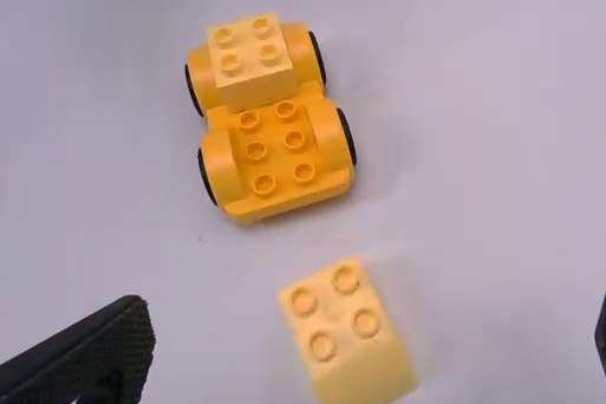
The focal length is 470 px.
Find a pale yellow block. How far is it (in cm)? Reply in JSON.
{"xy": [353, 353], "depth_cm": 15.0}
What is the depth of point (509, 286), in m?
0.182
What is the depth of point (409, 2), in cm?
26.5
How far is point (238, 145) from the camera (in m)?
0.192
